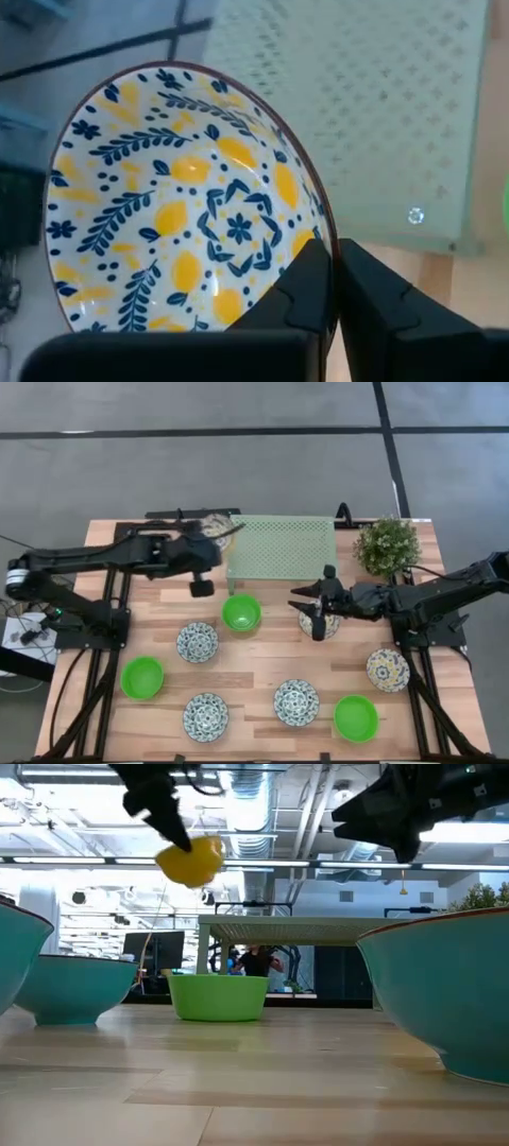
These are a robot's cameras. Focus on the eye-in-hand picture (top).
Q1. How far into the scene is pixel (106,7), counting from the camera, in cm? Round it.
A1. ~247 centimetres

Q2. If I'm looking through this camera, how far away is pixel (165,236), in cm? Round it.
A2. ~16 centimetres

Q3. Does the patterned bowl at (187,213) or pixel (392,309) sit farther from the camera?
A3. the patterned bowl at (187,213)

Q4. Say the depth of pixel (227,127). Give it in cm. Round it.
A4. ~14 centimetres

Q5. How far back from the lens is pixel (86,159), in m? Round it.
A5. ~0.15 metres

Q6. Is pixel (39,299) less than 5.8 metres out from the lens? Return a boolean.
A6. true

